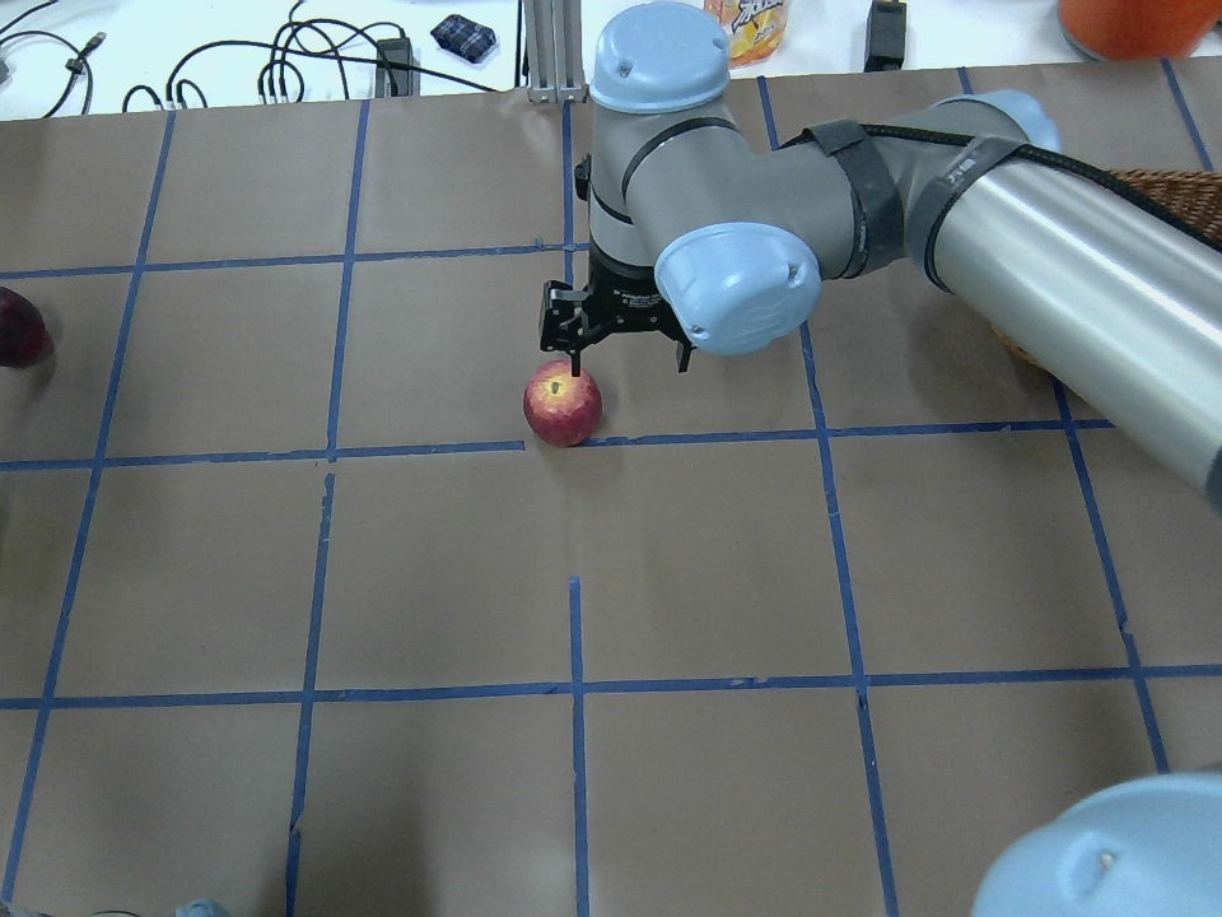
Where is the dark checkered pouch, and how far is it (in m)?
(470, 41), 1.210 m
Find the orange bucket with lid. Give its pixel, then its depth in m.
(1109, 31), 1.109 m
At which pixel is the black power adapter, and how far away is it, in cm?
(886, 22), 117.5 cm
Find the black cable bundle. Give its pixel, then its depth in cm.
(392, 55), 118.6 cm
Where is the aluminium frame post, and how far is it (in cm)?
(554, 28), 97.6 cm
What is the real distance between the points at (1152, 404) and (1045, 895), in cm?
21.6
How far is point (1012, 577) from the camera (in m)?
0.806
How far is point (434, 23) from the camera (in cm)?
123.9
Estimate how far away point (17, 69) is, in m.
1.254
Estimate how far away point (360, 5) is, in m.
1.283
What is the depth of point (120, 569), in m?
0.859
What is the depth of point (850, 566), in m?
0.821
